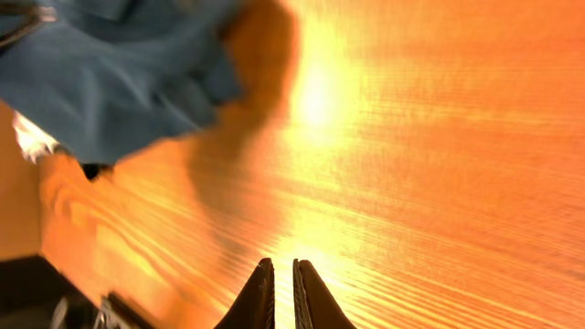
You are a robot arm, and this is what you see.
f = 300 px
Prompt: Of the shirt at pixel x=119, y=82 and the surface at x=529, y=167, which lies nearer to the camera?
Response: The surface at x=529, y=167.

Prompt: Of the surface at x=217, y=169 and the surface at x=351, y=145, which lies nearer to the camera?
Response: The surface at x=351, y=145.

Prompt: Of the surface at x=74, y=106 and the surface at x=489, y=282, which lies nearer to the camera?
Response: The surface at x=489, y=282.

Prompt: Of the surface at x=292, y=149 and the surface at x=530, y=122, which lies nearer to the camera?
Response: The surface at x=530, y=122.

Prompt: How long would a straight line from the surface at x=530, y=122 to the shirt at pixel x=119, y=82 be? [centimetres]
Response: Approx. 30.1cm.

